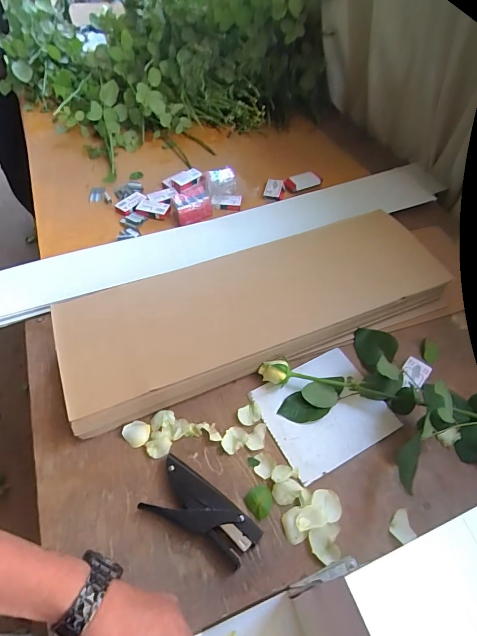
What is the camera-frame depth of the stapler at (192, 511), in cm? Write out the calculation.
Opposite edges: (167, 479), (261, 538)
Actual size across the view ≈ 14.0 cm
Size in pixels = √((261 - 167)² + (538 - 479)²) = 111 px
Focal length ≈ 370 px
Distance from the camera = focal length × actual size / size in pixels = 370 × 14.0 / 111 = 46.7 cm
